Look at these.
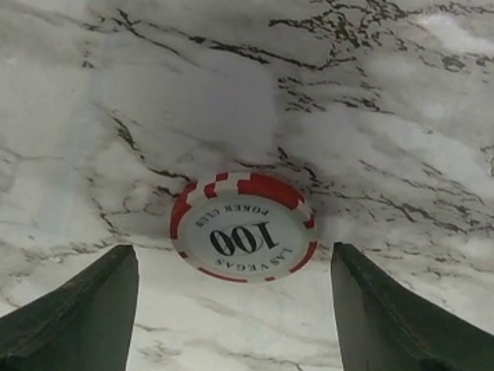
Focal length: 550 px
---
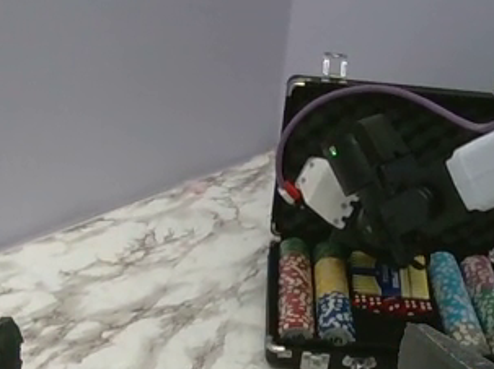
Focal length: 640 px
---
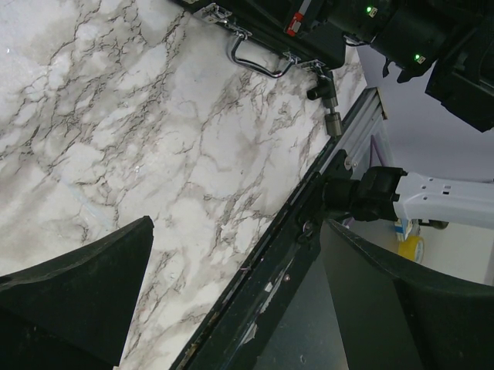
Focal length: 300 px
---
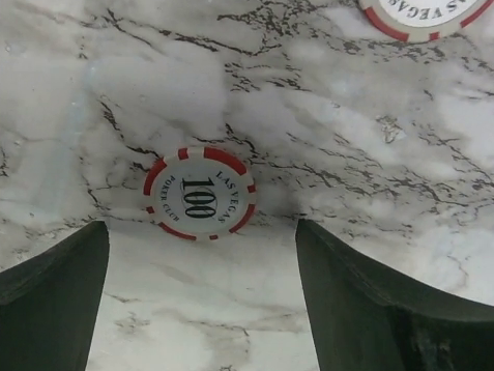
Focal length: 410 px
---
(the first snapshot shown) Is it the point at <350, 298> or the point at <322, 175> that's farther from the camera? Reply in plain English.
The point at <322, 175>, it's more distant.

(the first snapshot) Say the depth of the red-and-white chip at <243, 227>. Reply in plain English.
About 14.3 cm from the camera.

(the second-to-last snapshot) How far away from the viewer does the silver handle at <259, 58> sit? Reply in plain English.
About 44.3 cm from the camera.

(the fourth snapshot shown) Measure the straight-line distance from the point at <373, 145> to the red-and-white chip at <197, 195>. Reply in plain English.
About 6.3 cm.

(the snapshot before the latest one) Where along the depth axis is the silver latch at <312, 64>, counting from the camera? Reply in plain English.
Depth: 48.4 cm.

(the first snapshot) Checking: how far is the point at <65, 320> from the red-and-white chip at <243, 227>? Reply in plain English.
My estimate is 5.9 cm.

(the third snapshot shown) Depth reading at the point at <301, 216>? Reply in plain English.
Around 54.3 cm.

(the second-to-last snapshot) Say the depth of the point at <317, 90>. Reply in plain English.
The point at <317, 90> sits about 52.9 cm away.

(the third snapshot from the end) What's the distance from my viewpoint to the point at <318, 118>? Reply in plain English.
Roughly 76.0 cm.

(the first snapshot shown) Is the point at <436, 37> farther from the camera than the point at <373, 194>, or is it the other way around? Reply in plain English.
The point at <373, 194>.

